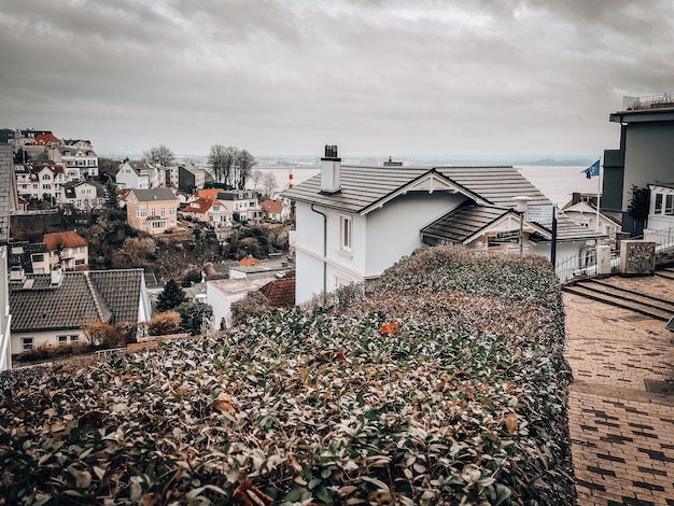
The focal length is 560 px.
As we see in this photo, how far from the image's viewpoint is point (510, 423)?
328cm

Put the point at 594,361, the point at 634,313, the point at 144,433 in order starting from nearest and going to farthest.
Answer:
the point at 144,433 < the point at 594,361 < the point at 634,313

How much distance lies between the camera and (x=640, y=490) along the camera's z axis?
18.1 ft

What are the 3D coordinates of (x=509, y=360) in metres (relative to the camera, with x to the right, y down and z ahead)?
(1.44, 0.89, 4.70)

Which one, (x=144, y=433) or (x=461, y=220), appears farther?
(x=461, y=220)

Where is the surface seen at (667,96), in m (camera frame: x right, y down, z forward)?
(15.73, -7.47, 26.81)

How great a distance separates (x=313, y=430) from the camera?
3021mm

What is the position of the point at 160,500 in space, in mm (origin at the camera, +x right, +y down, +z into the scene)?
(-727, 1020, 2322)

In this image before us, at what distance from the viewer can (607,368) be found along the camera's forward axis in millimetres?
9242

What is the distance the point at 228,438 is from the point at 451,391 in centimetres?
164

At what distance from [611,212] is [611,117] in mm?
6450

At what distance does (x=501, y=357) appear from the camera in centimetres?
472

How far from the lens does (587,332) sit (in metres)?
11.5

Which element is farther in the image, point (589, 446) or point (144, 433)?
point (589, 446)

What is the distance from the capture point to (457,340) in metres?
5.15

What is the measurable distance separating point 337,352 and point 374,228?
40.9 ft

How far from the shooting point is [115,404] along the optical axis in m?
3.16

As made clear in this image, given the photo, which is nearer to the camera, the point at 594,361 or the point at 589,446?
the point at 589,446

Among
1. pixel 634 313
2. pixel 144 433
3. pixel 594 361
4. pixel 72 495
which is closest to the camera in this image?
pixel 72 495

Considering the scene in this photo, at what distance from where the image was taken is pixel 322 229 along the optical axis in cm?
1972

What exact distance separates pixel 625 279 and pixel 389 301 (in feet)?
38.5

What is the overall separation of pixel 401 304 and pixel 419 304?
0.24m

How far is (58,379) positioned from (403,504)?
100 inches
